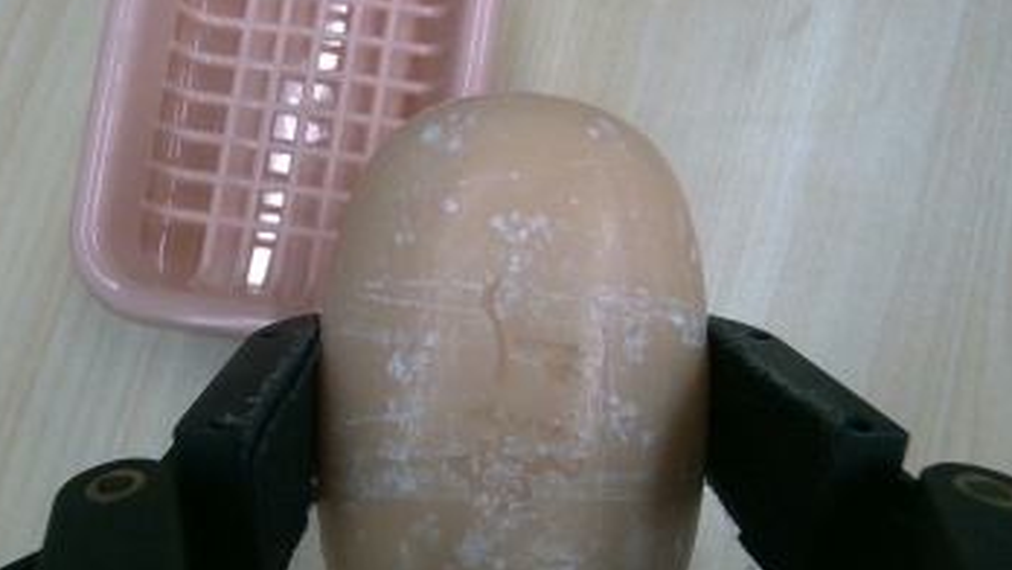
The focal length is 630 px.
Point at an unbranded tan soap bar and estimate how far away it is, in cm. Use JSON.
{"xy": [513, 382], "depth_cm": 7.6}
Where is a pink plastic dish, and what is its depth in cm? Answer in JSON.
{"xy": [268, 65], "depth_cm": 15.4}
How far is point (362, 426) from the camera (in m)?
0.080
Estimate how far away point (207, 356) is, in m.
0.166
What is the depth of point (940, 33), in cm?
17.1
